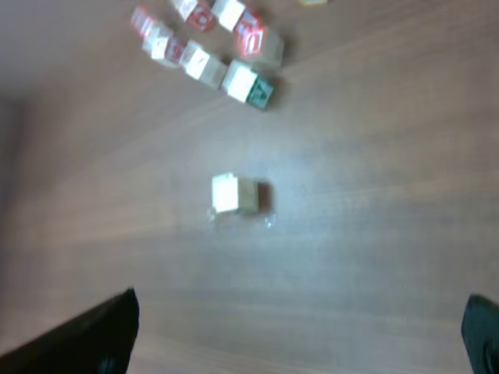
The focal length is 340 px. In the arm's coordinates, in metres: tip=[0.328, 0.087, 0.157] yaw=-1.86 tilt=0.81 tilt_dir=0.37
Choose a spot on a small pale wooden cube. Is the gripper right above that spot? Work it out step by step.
Small pale wooden cube: pixel (235, 198)
Going straight down, the gripper lands at: (431, 274)
Error right in the image ≈ -0.164 m
Error up in the image ≈ 0.062 m
Image right, in the arm's axes = (cos(yaw), sin(yaw)) = (cos(-1.86), sin(-1.86)) = (-0.285, -0.958)
Image up, in the arm's axes = (-sin(yaw), cos(yaw)) = (0.958, -0.285)
Move = error right · image right + error up · image up = -0.164 · (-0.285, -0.958) + 0.062 · (0.958, -0.285) = (0.106, 0.139) m
New position = tip + move = (0.328, 0.087) + (0.106, 0.139) = (0.434, 0.226) m
Distance to move = √(0.106² + 0.139²) = 0.175 m
Lined up (within 0.02 m)? 0.175 ≥ 0.02, so no
